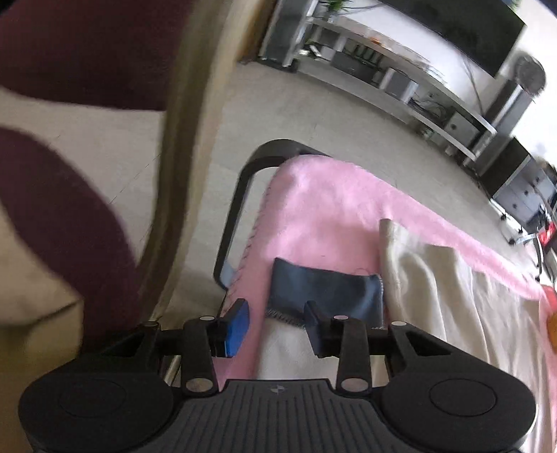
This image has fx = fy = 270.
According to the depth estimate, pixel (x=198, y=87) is 12 centimeters from the camera.
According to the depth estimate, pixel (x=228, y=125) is 103 centimeters from the camera.
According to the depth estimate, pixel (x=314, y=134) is 120 centimeters from the camera.
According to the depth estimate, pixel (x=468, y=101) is 161 centimeters from the camera.
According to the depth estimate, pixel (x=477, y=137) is 164 centimeters from the camera.
